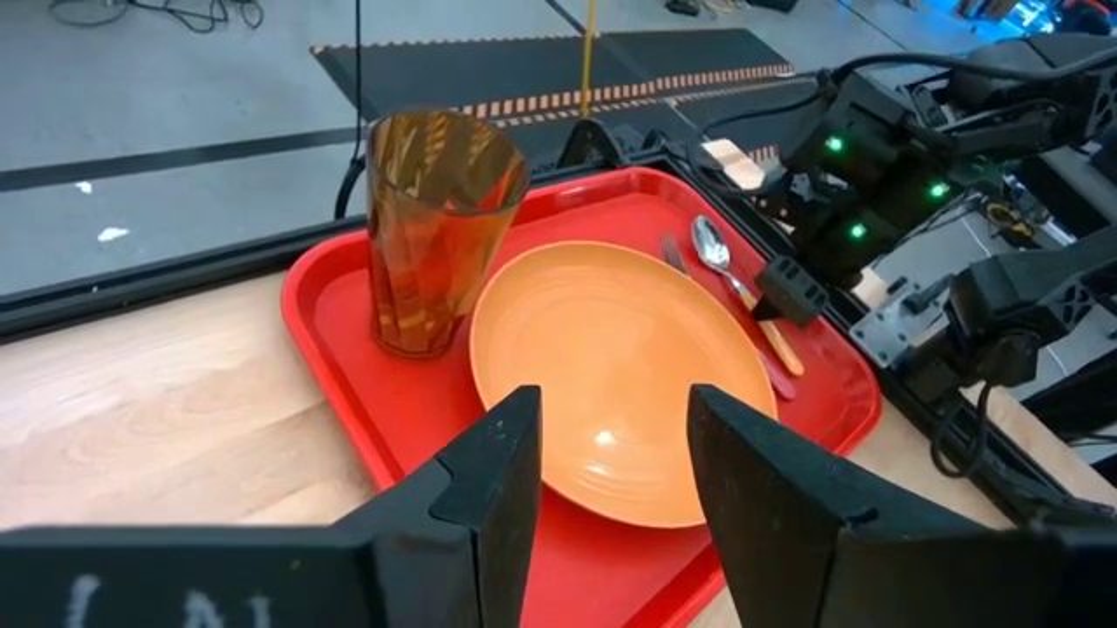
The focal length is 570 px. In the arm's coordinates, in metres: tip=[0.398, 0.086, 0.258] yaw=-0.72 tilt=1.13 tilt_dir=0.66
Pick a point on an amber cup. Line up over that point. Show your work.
Amber cup: pixel (447, 166)
Where the gripper would land: below the image
Gap right in the image ≈ -0.041 m
Gap up in the image ≈ 0.244 m
Image right, in the arm's axes = (cos(yaw), sin(yaw)) = (cos(-0.72), sin(-0.72)) = (0.752, -0.659)
Image up, in the arm's axes = (-sin(yaw), cos(yaw)) = (0.659, 0.752)
Move = gap right × image right + gap up × image up = -0.041 × (0.752, -0.659) + 0.244 × (0.659, 0.752) = (0.130, 0.211) m
Target = tip + move = (0.398, 0.086) + (0.130, 0.211) = (0.528, 0.297) m
Distance to move = √(0.130² + 0.211²) = 0.248 m
Lined up before moving (within 0.02 m)? 0.248 ≥ 0.02, so no
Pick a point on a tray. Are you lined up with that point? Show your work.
Tray: pixel (622, 574)
Where the gripper would land: below the image
Gap right in the image ≈ 0.126 m
Gap up in the image ≈ 0.061 m
Image right, in the arm's axes = (cos(yaw), sin(yaw)) = (cos(-0.72), sin(-0.72)) = (0.752, -0.659)
Image up, in the arm's axes = (-sin(yaw), cos(yaw)) = (0.659, 0.752)
Move = gap right × image right + gap up × image up = 0.126 × (0.752, -0.659) + 0.061 × (0.659, 0.752) = (0.135, -0.037) m
Target = tip + move = (0.398, 0.086) + (0.135, -0.037) = (0.533, 0.049) m
Distance to move = √(0.135² + (-0.037)²) = 0.140 m
Lined up (within 0.02 m)? 0.140 ≥ 0.02, so no
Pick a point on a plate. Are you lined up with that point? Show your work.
Plate: pixel (599, 328)
Where the gripper would land: below the image
Gap right in the image ≈ 0.113 m
Gap up in the image ≈ 0.253 m
Image right, in the arm's axes = (cos(yaw), sin(yaw)) = (cos(-0.72), sin(-0.72)) = (0.752, -0.659)
Image up, in the arm's axes = (-sin(yaw), cos(yaw)) = (0.659, 0.752)
Move = gap right × image right + gap up × image up = 0.113 × (0.752, -0.659) + 0.253 × (0.659, 0.752) = (0.252, 0.116) m
Target = tip + move = (0.398, 0.086) + (0.252, 0.116) = (0.650, 0.202) m
Distance to move = √(0.252² + 0.116²) = 0.277 m
Lined up (within 0.02 m)? 0.277 ≥ 0.02, so no
